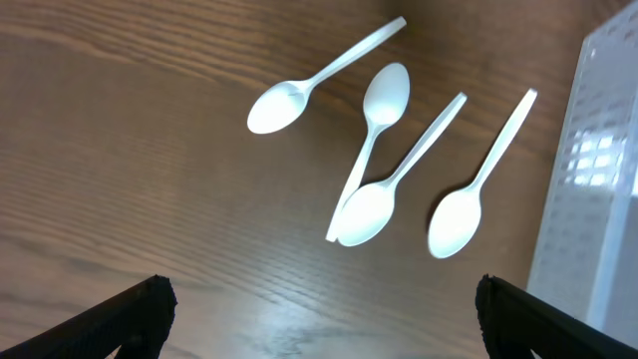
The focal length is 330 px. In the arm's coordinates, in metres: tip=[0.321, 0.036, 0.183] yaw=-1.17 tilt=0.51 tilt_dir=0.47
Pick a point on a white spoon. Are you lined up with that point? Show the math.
White spoon: at (366, 213)
Spot straight below the gripper: (328, 230)
Offset right in the image ~ 0.033 m
Offset up in the image ~ 0.015 m
Image right, in the arm's axes = (cos(yaw), sin(yaw)) = (cos(-1.17), sin(-1.17)) = (0.390, -0.921)
Image up, in the arm's axes = (-sin(yaw), cos(yaw)) = (0.921, 0.390)
Move = offset right * image right + offset up * image up = 0.033 * (0.390, -0.921) + 0.015 * (0.921, 0.390) = (0.027, -0.025) m
Target = tip + move = (0.321, 0.036) + (0.027, -0.025) = (0.348, 0.011) m
Distance to move = sqrt(0.027**2 + (-0.025)**2) = 0.037 m
Lined up (within 0.02 m)? 0.037 >= 0.02, so no
